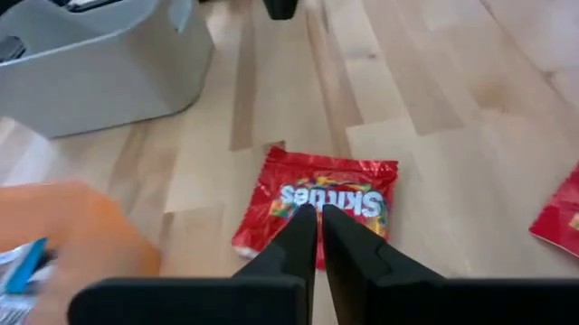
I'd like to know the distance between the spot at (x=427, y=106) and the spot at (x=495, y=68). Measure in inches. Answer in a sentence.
The spot at (x=427, y=106) and the spot at (x=495, y=68) are 2.3 inches apart.
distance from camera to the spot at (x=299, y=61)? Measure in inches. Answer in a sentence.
Relative to the camera, the spot at (x=299, y=61) sits at a depth of 10.4 inches.
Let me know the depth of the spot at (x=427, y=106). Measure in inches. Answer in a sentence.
The camera is separated from the spot at (x=427, y=106) by 7.8 inches.
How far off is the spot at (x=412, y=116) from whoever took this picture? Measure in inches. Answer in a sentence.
Measured from the camera, the spot at (x=412, y=116) is 7.8 inches away.
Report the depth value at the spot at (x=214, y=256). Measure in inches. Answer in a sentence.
The spot at (x=214, y=256) is at a depth of 6.8 inches.
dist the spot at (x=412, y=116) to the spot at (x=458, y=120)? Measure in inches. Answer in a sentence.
Measured point to point, the spot at (x=412, y=116) and the spot at (x=458, y=120) are 1.1 inches apart.
